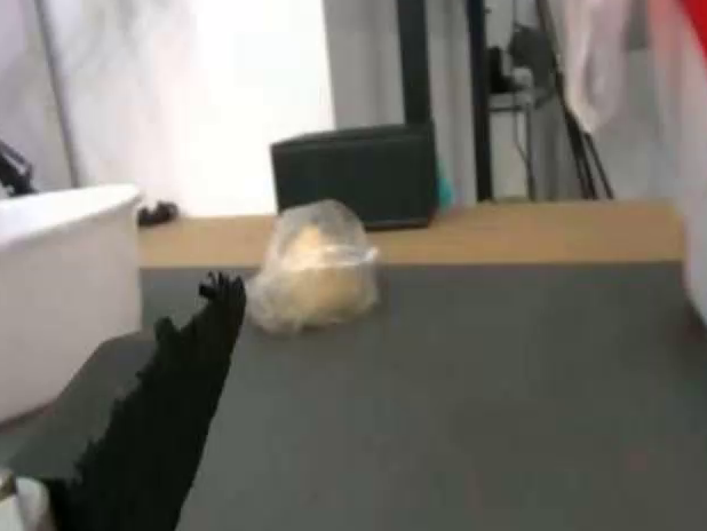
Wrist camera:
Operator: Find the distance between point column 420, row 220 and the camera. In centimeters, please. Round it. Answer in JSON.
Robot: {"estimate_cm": 71}
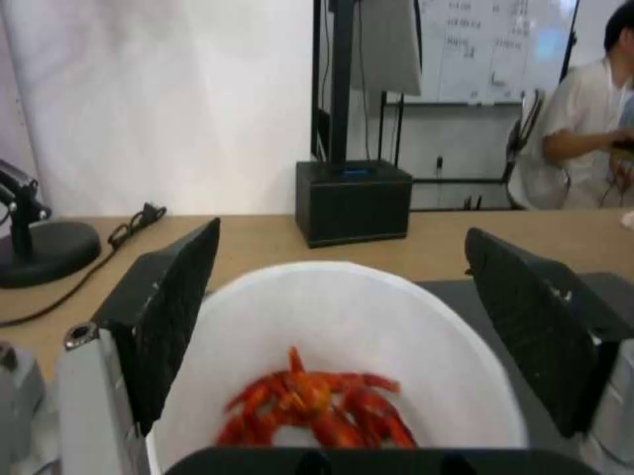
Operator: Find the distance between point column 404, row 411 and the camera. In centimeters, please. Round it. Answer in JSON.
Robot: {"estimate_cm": 27}
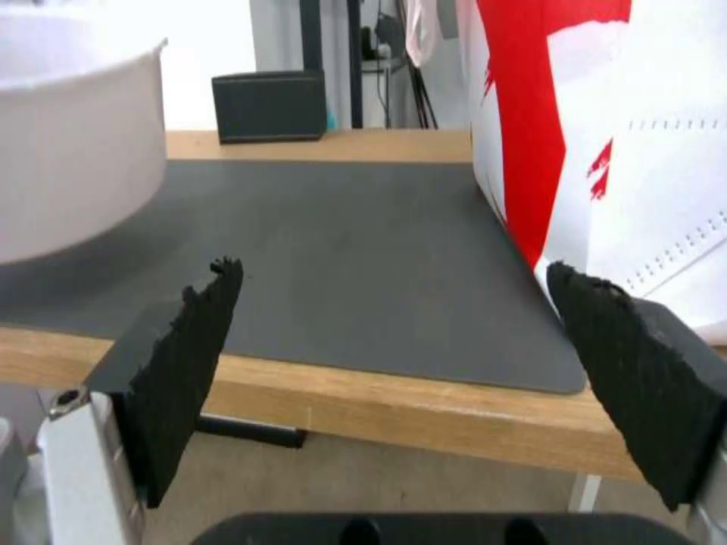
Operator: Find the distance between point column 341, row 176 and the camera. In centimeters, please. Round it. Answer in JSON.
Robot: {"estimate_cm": 50}
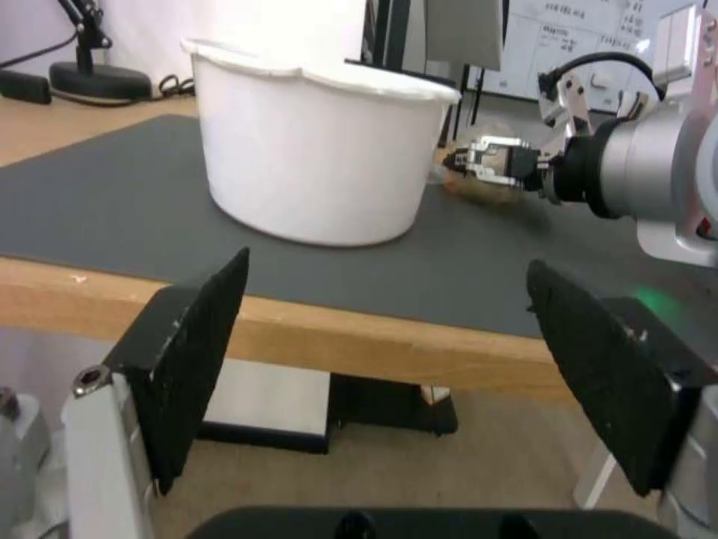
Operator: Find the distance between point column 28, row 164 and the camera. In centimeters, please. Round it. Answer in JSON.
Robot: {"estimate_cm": 31}
